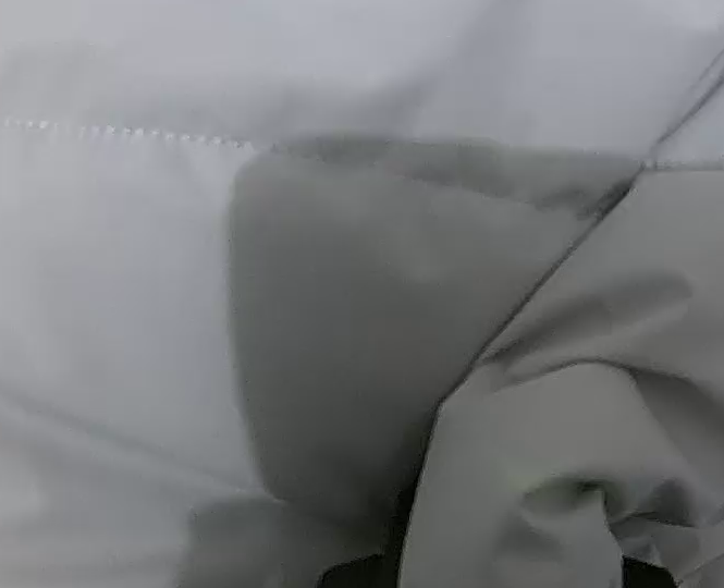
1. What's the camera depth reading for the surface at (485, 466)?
85 millimeters
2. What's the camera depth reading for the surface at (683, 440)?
91 millimeters
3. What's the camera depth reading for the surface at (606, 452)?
83 millimeters
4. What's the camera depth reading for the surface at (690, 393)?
90 millimeters
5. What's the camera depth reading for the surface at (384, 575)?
90 millimeters
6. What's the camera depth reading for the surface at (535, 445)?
84 millimeters
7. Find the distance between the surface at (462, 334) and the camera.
109 millimeters
